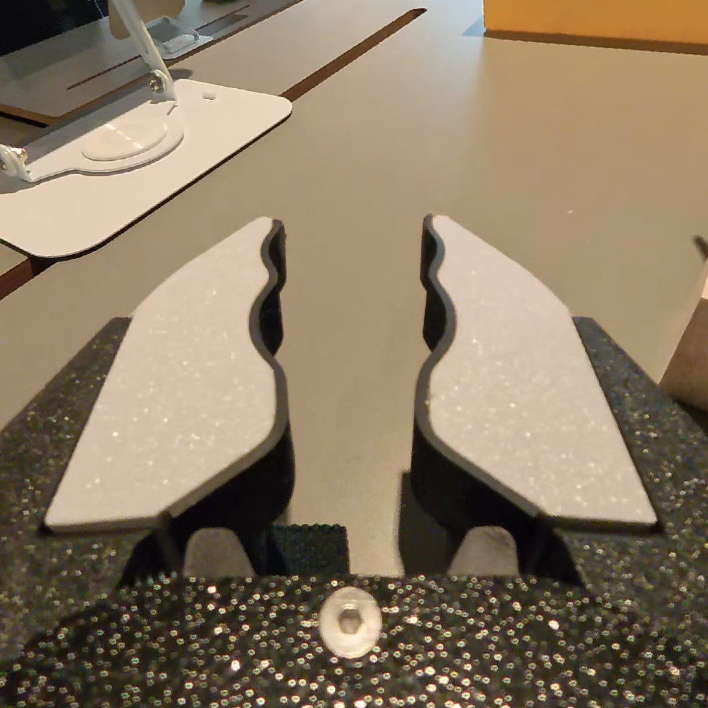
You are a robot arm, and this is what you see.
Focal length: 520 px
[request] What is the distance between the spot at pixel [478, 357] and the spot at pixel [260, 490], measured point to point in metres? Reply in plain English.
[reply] Going straight from the spot at pixel [478, 357] to the spot at pixel [260, 490] covers 0.040 m.
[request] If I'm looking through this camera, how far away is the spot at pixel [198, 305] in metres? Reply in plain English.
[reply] The z-distance from the camera to the spot at pixel [198, 305] is 0.096 m.
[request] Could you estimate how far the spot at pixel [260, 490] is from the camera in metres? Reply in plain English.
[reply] Looking through the camera, the spot at pixel [260, 490] is about 0.075 m away.
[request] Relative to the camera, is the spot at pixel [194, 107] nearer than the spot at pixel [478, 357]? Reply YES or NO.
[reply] NO
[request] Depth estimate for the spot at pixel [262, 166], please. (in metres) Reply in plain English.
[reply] From the viewpoint of this photo, the spot at pixel [262, 166] is 0.342 m away.
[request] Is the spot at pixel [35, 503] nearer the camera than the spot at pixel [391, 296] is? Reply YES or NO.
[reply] YES
